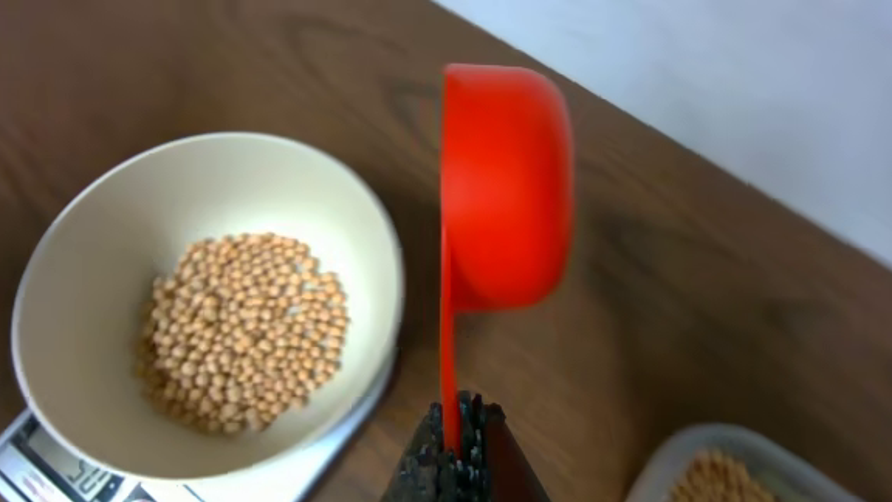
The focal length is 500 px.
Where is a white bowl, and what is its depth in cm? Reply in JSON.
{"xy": [219, 185], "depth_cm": 27.3}
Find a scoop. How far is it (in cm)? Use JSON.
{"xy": [507, 172], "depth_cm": 10.0}
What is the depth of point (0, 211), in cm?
33.6
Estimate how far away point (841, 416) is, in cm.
33.0
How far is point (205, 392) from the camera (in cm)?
26.0
